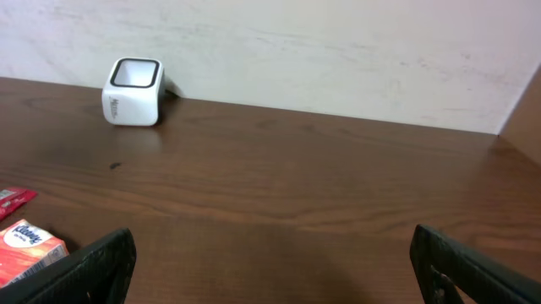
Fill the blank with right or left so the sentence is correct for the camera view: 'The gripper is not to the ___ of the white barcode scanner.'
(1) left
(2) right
1
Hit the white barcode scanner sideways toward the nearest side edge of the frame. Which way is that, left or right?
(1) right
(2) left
2
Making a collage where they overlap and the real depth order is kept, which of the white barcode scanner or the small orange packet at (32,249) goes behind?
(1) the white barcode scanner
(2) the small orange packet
1
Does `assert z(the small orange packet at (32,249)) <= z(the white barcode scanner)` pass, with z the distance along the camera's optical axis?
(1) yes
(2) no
1
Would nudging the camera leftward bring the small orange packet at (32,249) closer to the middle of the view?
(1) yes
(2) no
1
